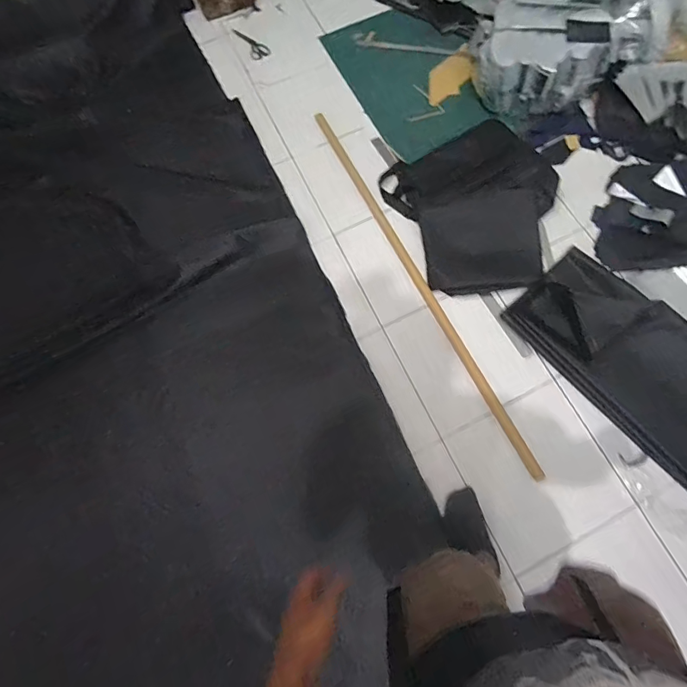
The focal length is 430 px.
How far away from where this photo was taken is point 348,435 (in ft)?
4.511

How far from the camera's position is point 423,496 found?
126.4 centimetres

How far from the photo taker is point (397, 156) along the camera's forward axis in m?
1.574

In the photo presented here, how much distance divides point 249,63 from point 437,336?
4.736ft

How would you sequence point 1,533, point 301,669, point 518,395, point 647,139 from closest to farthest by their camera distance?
1. point 301,669
2. point 518,395
3. point 647,139
4. point 1,533

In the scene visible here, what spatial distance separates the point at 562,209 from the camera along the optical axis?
4.674ft

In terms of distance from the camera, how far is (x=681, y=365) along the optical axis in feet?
3.946

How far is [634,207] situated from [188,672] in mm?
2187

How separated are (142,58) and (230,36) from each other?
39.4 centimetres

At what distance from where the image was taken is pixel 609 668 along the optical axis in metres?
0.309

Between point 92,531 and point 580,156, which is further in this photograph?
point 92,531

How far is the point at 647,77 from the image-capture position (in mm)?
1420

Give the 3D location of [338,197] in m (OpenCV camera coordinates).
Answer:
(-0.011, -0.551, 1.590)

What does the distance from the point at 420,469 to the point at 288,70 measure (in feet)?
5.506

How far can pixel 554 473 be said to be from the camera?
1221mm

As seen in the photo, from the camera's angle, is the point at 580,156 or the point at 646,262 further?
the point at 580,156

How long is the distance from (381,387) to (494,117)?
1125mm

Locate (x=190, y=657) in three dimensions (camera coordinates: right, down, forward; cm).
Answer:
(-49.2, 103.6, 159.6)

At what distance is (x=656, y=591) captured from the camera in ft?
3.619

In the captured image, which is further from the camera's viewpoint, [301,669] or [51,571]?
[51,571]

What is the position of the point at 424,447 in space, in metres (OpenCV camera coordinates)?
(0.250, 0.305, 1.300)

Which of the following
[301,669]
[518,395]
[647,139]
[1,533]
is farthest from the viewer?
[1,533]

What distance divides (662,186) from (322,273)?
124.9cm
